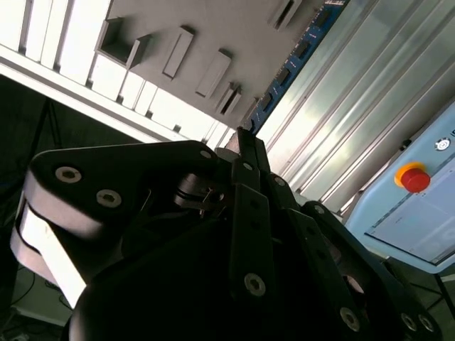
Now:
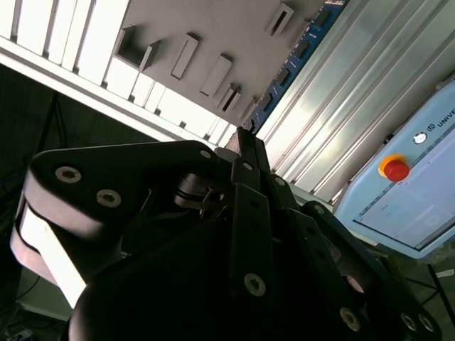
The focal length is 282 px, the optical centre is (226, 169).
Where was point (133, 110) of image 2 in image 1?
[122, 113]
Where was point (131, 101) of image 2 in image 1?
[120, 102]
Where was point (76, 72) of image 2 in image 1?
[57, 71]
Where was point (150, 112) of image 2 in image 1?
[141, 115]
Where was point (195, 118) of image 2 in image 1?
[191, 122]
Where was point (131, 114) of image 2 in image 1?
[119, 116]
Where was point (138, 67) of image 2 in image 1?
[124, 64]
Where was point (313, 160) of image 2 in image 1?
[320, 168]
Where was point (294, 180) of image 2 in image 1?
[300, 189]
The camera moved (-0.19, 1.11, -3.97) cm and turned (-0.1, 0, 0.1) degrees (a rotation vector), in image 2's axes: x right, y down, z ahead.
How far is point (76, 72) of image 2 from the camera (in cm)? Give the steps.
Same point in image 1: (57, 71)
Lens distortion: small
Without the rotation = (57, 71) rotated by (0.1, 0, -0.1) degrees = (57, 71)
Disparity in x = 57 - 76 = -19 px
Pixels from centre = 57 - 226 = -169 px
Depth = (focal length * move right - pixels from centre * move ahead) / disparity = (282 * (-0.19) - (-169) * (-3.97)) / (-19) = (-53.58 - 670.93) / (-19) = -724.51 / (-19) = 38.1 cm
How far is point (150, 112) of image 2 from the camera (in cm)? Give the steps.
Same point in image 1: (141, 115)
Lens distortion: small
Without the rotation = (141, 115) rotated by (0.1, 0, -0.1) degrees = (141, 115)
Disparity in x = 141 - 150 = -9 px, too small to triangulate
Depth by eye: about 40.3 cm
